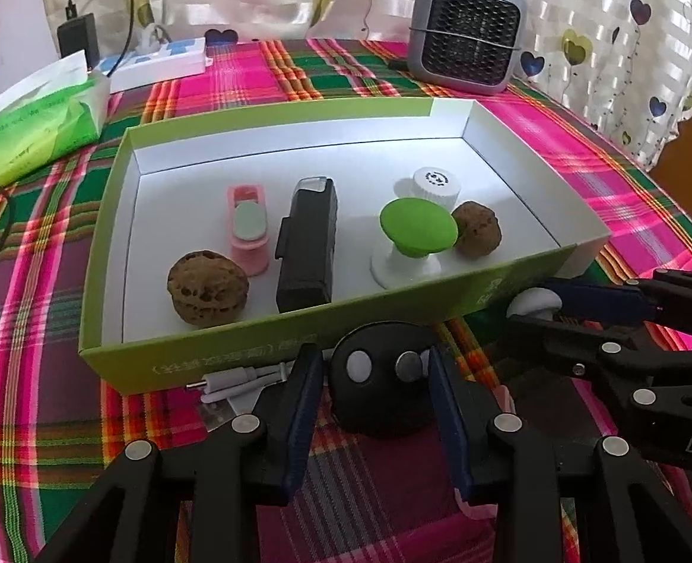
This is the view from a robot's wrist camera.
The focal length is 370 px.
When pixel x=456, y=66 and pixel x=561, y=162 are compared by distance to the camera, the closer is pixel x=561, y=162.
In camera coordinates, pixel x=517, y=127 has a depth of 0.30 m.
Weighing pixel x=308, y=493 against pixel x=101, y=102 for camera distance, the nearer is pixel x=308, y=493.
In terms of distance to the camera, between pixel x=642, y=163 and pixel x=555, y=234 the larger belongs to pixel x=642, y=163.
